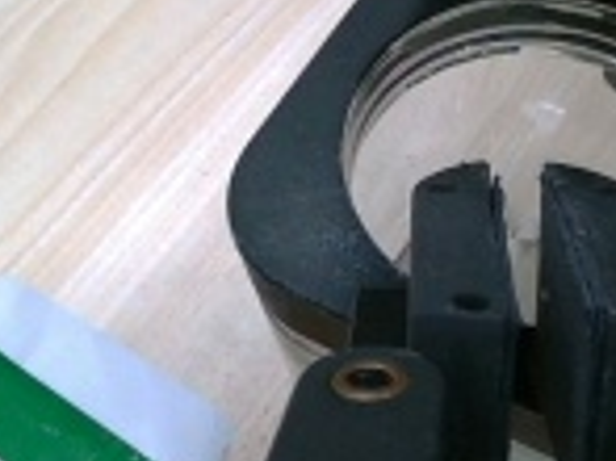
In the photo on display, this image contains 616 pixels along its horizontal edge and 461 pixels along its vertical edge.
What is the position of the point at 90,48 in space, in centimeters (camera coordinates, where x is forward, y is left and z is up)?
(25.6, 5.7, 4.9)

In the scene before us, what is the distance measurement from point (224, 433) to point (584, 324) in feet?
0.219

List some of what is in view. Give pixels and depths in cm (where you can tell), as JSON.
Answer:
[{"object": "small clear glass jar", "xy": [555, 94]}, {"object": "black collar", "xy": [282, 173], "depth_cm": 11.7}]

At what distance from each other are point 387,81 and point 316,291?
0.124 ft

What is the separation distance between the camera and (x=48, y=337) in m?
0.146

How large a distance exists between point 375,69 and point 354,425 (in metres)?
0.069

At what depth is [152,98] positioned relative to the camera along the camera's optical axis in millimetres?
245

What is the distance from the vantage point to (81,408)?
0.137 m

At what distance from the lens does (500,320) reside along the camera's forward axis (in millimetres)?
78

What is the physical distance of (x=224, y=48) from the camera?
9.89 inches

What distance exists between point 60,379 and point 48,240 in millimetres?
91

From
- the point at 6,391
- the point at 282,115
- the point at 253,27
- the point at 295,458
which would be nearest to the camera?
the point at 295,458

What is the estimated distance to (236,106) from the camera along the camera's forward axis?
241mm

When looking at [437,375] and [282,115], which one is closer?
[437,375]

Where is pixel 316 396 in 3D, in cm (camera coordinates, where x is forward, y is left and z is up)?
(7.2, -0.1, -1.3)

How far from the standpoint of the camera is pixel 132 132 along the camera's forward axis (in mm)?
240

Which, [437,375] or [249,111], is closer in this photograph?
[437,375]

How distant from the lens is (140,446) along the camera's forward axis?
0.131 m
